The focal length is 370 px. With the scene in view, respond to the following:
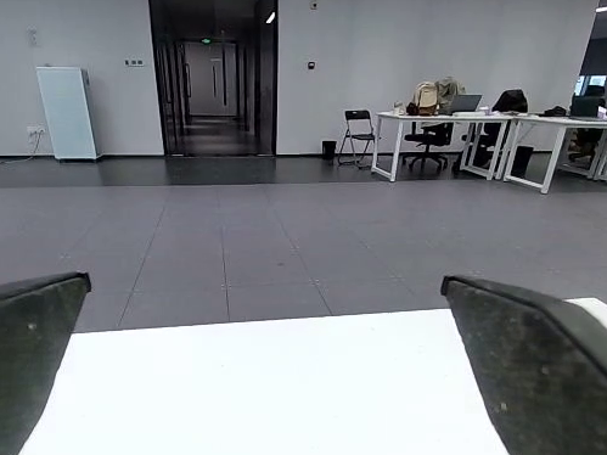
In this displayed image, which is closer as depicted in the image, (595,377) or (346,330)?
(595,377)

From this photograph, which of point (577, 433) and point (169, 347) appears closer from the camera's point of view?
point (577, 433)

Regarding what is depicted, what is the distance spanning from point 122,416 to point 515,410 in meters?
0.289

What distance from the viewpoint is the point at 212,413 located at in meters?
0.278

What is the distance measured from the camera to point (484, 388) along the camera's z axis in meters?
0.082

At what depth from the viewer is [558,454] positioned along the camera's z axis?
0.063 meters

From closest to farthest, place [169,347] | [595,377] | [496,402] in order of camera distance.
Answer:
[595,377] < [496,402] < [169,347]

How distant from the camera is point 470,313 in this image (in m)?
0.089

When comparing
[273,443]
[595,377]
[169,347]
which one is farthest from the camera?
[169,347]

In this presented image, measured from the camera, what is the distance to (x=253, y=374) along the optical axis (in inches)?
12.67

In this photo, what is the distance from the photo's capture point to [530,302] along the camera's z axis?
72mm

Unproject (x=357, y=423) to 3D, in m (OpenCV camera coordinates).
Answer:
(0.042, 0.153, 0.281)

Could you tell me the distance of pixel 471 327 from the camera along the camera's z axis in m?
0.088

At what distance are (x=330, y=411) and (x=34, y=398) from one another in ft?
0.853

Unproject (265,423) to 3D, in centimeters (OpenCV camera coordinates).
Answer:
(-2.9, 15.2, 27.3)

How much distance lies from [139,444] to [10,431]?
227mm

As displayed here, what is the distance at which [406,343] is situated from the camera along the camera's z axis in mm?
383

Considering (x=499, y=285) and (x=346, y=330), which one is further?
(x=346, y=330)

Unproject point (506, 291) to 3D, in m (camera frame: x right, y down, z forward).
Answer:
(0.041, 0.013, 0.078)

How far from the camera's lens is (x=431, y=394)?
12.52 inches

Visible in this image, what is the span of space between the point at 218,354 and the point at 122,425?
4.10 inches

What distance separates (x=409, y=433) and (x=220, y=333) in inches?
7.83
